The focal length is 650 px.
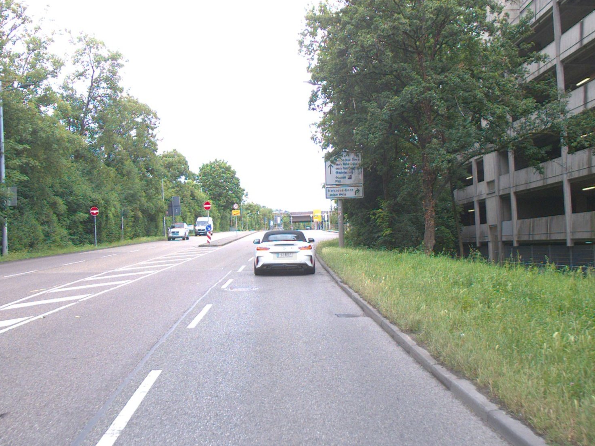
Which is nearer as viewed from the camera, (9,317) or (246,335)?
(246,335)

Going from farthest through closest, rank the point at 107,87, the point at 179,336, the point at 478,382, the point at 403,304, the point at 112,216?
the point at 107,87 > the point at 112,216 > the point at 403,304 > the point at 179,336 > the point at 478,382

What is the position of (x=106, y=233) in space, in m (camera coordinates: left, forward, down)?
(15.15, 51.21, 0.81)

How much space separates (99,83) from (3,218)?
88.6 feet

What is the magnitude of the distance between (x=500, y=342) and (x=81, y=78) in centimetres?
5218

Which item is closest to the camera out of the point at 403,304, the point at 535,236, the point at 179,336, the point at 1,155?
the point at 179,336

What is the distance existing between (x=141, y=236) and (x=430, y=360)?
60.8 meters

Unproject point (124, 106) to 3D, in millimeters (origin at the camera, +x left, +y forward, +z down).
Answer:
(14595, 54565, -9373)

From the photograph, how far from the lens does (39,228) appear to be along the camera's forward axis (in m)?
36.6

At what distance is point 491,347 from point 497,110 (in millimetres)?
18347

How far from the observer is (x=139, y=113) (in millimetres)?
63665

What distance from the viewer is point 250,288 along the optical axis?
52.1 feet

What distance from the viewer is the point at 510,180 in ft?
135

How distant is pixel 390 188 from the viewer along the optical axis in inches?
1336

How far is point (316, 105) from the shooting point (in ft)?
89.0

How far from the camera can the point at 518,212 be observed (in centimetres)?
4335

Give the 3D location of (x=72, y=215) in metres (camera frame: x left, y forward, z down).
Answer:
(15.79, 45.14, -0.47)

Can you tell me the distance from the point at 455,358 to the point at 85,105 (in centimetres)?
5365

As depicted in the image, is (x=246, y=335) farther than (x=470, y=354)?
Yes

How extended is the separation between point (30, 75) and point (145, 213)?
3135 centimetres

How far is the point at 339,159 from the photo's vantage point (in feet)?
108

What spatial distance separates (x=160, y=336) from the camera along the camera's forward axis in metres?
8.91

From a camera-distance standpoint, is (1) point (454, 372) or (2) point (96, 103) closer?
(1) point (454, 372)
